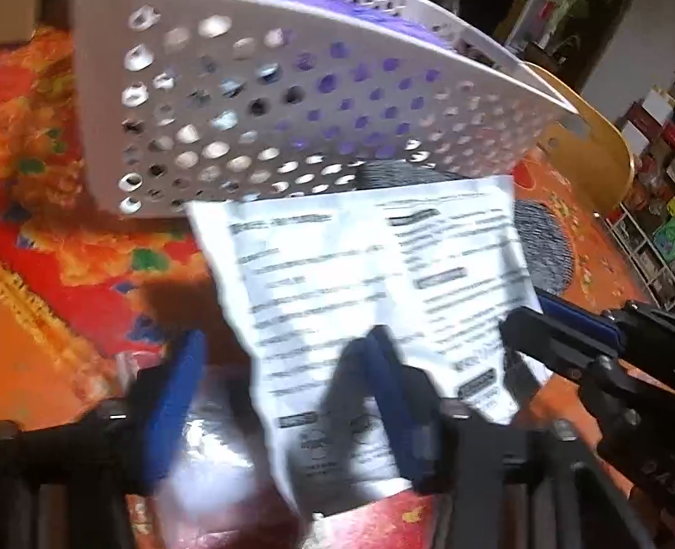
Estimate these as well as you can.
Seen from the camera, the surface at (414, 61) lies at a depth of 13 cm.
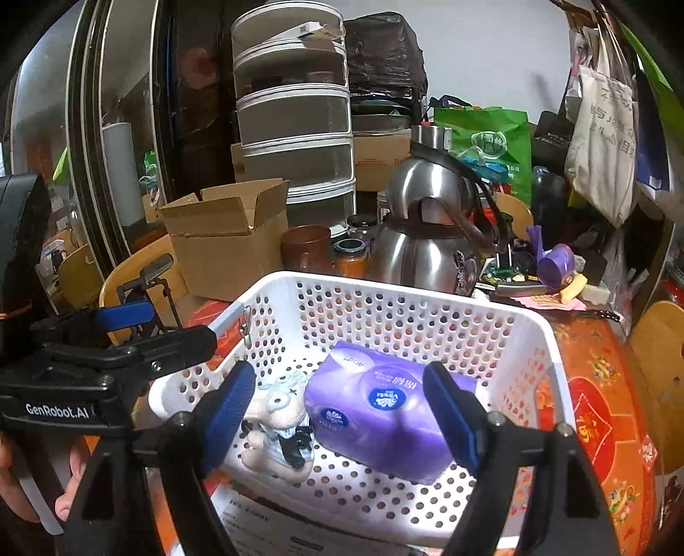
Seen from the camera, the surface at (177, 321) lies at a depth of 37 cm.
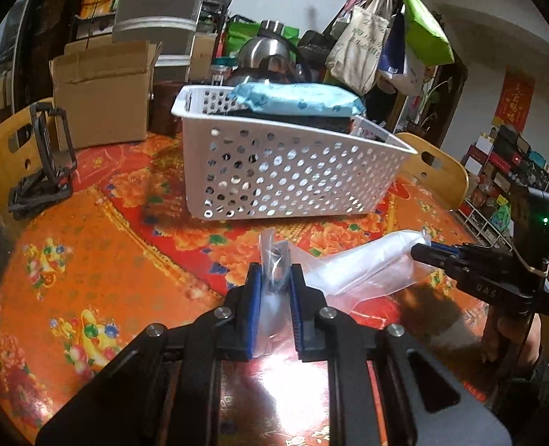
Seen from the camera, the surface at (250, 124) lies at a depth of 16 cm.
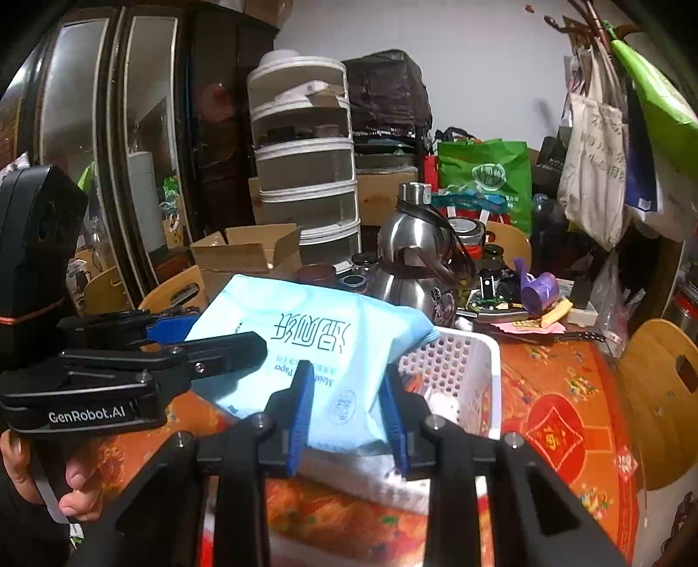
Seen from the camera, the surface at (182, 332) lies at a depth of 15 cm.
